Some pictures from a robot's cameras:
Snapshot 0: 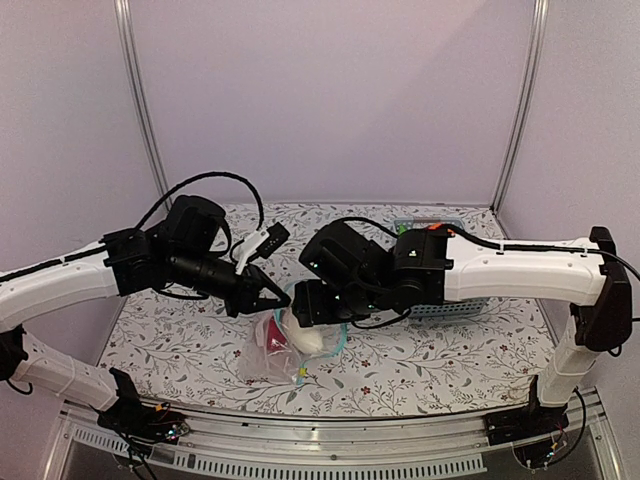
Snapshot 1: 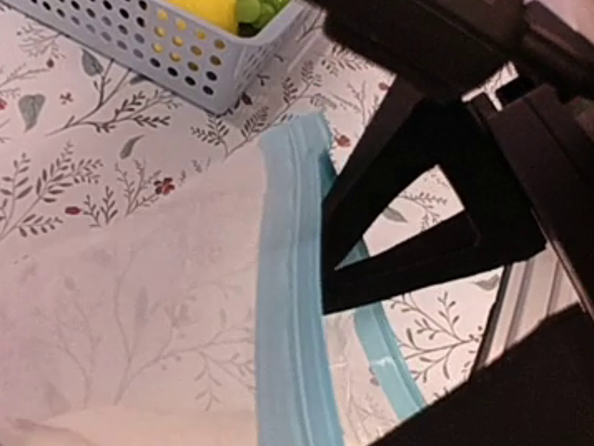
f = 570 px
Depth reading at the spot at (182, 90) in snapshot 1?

0.397 m

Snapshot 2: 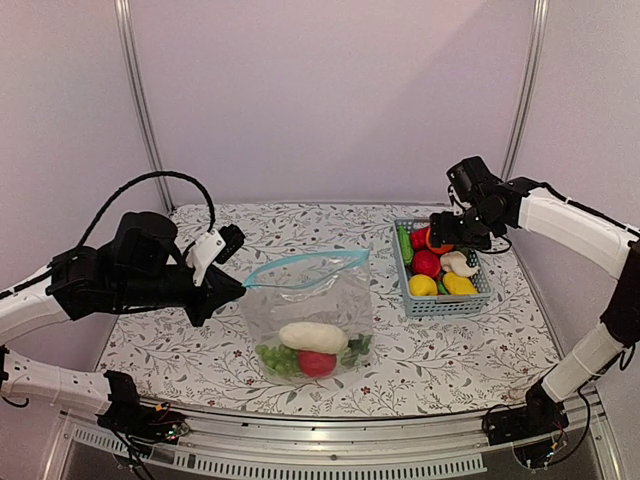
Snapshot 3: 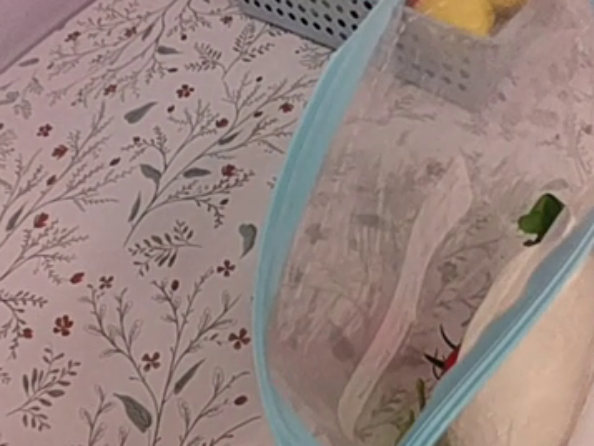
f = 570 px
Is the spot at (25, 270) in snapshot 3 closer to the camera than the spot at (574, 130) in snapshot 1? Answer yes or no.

no

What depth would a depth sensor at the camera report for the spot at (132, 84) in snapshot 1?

0.400 m

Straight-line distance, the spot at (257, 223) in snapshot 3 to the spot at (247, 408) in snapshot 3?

0.137 m

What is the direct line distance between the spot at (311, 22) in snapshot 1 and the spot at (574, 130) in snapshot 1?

0.434 m

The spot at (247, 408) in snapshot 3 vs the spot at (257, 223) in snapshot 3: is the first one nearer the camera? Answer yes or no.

yes

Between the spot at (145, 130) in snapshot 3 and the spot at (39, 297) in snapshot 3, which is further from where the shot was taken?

the spot at (145, 130) in snapshot 3

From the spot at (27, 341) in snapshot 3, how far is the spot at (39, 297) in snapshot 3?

0.037 m

